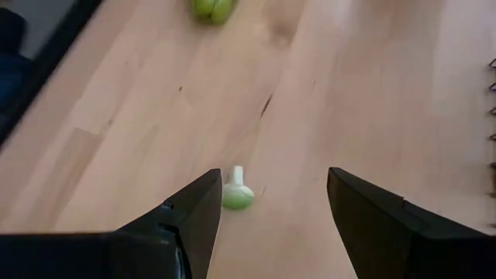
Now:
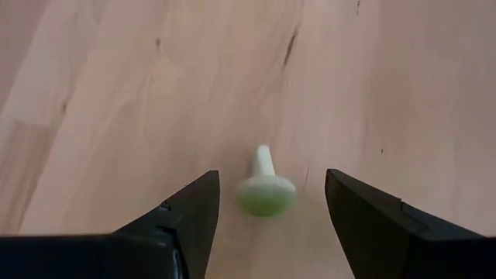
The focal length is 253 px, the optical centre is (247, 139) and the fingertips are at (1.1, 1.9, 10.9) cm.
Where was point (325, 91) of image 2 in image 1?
[284, 137]
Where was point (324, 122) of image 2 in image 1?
[281, 156]
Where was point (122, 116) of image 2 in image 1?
[150, 136]
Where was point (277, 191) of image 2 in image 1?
[243, 194]
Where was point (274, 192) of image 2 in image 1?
[241, 195]
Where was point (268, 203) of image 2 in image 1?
[236, 201]
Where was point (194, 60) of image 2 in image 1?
[203, 105]
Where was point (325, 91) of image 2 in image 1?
[284, 136]
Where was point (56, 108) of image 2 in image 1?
[105, 122]
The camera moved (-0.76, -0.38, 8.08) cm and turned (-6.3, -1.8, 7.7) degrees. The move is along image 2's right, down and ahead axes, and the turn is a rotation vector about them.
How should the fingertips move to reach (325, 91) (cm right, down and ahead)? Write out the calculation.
Same point in image 1: (284, 137)
Lens distortion: small
Corrected for the turn = (284, 137) rotated by (6.3, 1.8, -7.7) degrees = (290, 103)
Shift in x = 290 − 325 = -35 px
Pixels from centre = 290 − 247 = 43 px
Depth = (focal length × move right − pixels from centre × move ahead) ÷ shift = (253 × (-0.76) − 43 × 8.08) ÷ (-35) = (-192.28 − 347.44) ÷ (-35) = -539.72 ÷ (-35) = 15.4 cm
Right of the camera = (x − centre x) × depth ÷ focal length = (325 − 247) × 15.4 ÷ 253 = 4.7 cm
Down from the camera = (y − centre y) × depth ÷ focal length = (91 − 139) × 15.4 ÷ 253 = -2.9 cm
From the fingertips = (right, down, depth) − fingertips = (4.7, -2.9, 15.4) − (1.1, 1.9, 10.9) = (3.6, -4.8, 4.5) cm
Between the fingers? no
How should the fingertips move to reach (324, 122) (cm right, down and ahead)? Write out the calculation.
Same point in image 1: (281, 156)
Lens distortion: small
Corrected for the turn = (281, 156) rotated by (6.3, 1.8, -7.7) degrees = (289, 123)
Shift in x = 289 − 324 = -35 px
Pixels from centre = 289 − 247 = 42 px
Depth = (focal length × move right − pixels from centre × move ahead) ÷ shift = (253 × (-0.76) − 42 × 8.08) ÷ (-35) = (-192.28 − 339.36) ÷ (-35) = -531.64 ÷ (-35) = 15.2 cm
Right of the camera = (x − centre x) × depth ÷ focal length = (324 − 247) × 15.2 ÷ 253 = 4.6 cm
Down from the camera = (y − centre y) × depth ÷ focal length = (122 − 139) × 15.2 ÷ 253 = -1.0 cm
From the fingertips = (right, down, depth) − fingertips = (4.6, -1.0, 15.2) − (1.1, 1.9, 10.9) = (3.5, -2.9, 4.3) cm
Between the fingers? no
